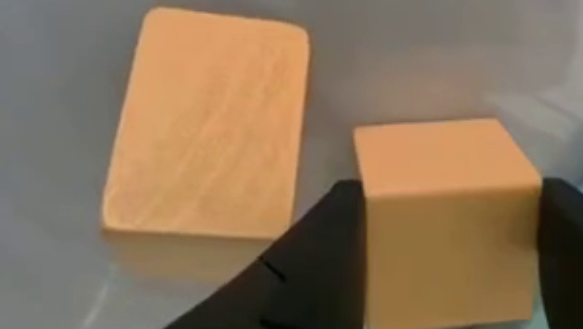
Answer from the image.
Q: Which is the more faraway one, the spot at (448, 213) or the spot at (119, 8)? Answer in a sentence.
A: Of the spot at (448, 213) and the spot at (119, 8), the one with the larger depth is the spot at (119, 8).
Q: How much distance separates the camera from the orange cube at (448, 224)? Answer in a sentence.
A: The distance from the camera to the orange cube at (448, 224) is 9.7 centimeters.
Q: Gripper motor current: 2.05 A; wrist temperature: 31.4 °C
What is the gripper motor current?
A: The gripper motor current is 2.05 A.
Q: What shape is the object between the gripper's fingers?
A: It is a block shaped roughly like a cube.
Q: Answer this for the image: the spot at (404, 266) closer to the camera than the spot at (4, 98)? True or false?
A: True.
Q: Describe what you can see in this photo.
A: Two plain orange blocks are on a smooth grey surface. The one on the right sits between two black gripper fingers, while the one on the left lies flat with rounded corners. Small hints of teal show near the right edge.
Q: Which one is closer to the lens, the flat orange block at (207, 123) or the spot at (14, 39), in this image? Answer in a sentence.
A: Depth-wise, of the flat orange block at (207, 123) and the spot at (14, 39), the nearer is the flat orange block at (207, 123).
